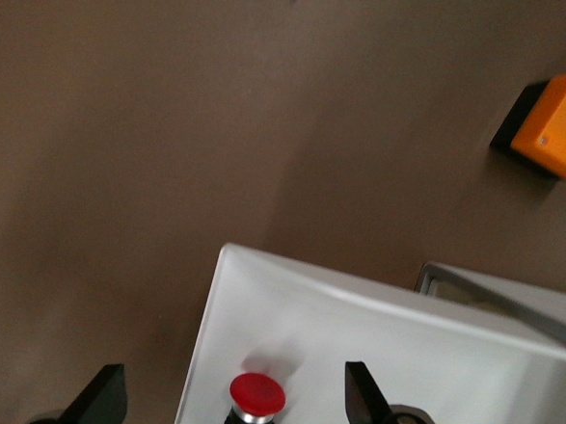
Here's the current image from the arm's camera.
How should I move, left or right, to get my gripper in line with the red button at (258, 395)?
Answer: Right
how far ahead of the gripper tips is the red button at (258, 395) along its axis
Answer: 9.8 cm
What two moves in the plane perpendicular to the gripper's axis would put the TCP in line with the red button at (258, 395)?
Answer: 1.1 cm to the right / 7.0 cm down
